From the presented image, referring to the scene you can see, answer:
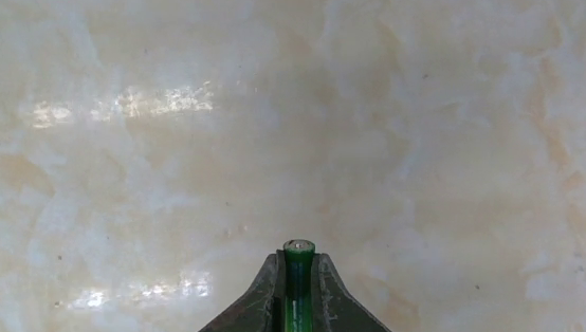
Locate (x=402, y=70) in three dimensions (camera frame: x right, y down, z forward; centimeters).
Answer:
(4.5, -3.9, 18.7)

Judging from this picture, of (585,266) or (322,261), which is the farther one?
(585,266)

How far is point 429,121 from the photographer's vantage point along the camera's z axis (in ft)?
0.62

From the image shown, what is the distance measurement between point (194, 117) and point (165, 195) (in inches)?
1.32

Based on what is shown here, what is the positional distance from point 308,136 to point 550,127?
0.345 ft

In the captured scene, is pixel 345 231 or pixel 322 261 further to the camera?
pixel 345 231

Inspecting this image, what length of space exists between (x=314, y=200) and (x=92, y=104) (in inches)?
3.74

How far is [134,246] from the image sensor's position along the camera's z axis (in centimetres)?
19.0

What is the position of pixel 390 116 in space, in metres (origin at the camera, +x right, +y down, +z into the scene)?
(0.040, -0.020, 0.189)

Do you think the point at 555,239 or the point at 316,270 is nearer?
the point at 316,270

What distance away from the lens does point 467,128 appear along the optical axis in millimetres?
192

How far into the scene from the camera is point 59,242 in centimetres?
18.8

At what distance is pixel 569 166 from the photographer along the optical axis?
196mm

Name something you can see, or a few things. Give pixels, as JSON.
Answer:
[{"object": "green battery", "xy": [298, 298]}]

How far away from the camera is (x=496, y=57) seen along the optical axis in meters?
0.19

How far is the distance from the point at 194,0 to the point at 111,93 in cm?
4.8

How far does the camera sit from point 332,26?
183 millimetres

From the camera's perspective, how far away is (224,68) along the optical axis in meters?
0.18
